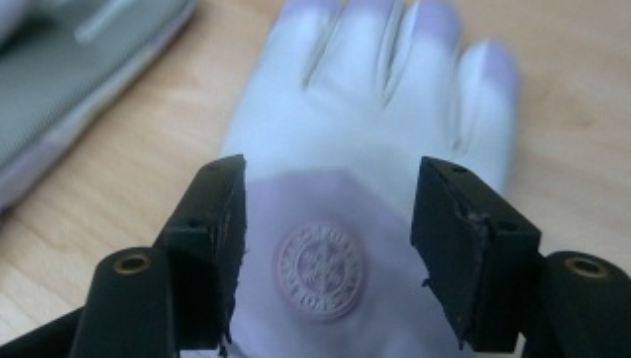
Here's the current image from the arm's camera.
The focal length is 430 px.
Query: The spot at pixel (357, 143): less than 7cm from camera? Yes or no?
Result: no
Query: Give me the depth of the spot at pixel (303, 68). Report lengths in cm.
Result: 16.5
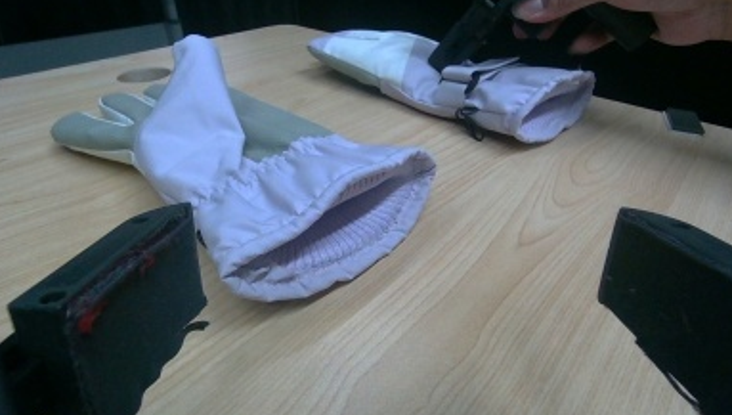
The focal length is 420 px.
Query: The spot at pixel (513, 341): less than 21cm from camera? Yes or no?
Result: yes
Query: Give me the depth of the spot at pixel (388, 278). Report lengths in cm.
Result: 18.6
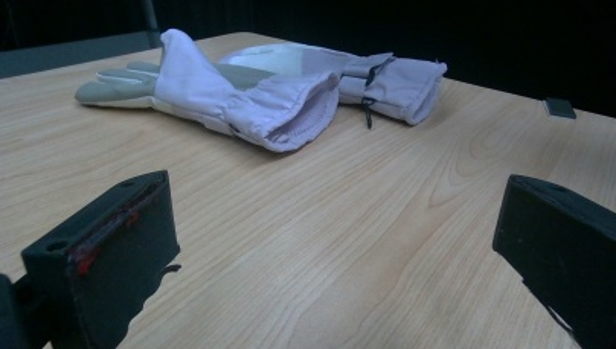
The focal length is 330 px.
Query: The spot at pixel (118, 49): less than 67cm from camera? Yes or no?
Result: no
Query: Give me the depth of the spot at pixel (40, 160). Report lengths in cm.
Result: 24.0
